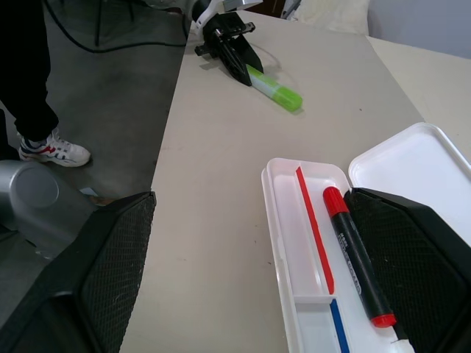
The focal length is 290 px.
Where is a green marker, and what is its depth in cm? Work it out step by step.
Position in the image: (280, 93)
Opposite edges: (250, 77), (300, 106)
Size in pixels = sqrt((300 - 250)**2 + (106 - 77)**2) = 58 px
True size ~ 8.6 cm
Distance = focal length * true size / size in pixels = 290 * 8.6 / 58 = 43.0 cm
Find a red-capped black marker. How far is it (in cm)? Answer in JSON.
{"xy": [378, 310], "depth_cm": 22.2}
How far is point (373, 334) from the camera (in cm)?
22.0
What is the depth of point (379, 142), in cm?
40.9
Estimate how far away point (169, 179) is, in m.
0.287
